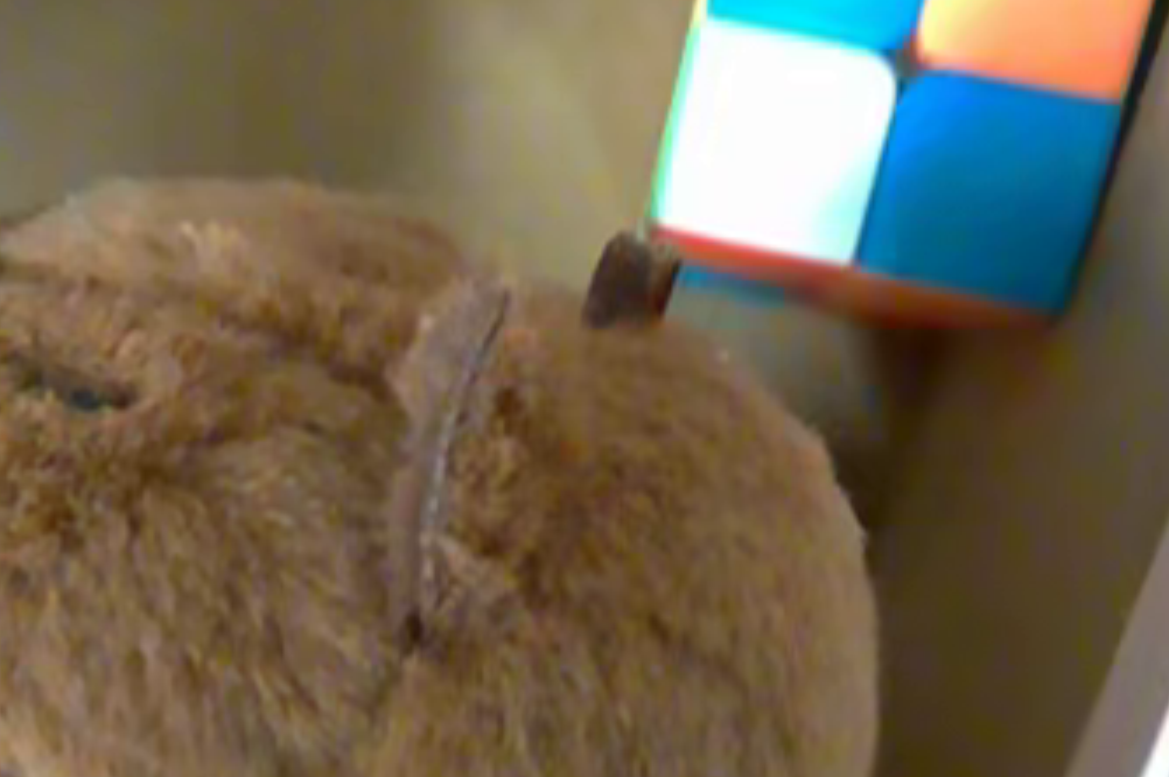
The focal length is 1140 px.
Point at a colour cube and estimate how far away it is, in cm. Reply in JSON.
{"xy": [918, 33], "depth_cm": 13.0}
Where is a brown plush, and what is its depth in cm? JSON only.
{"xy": [327, 582], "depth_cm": 6.9}
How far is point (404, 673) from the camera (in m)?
0.07
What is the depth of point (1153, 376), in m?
0.10
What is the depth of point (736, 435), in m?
0.08
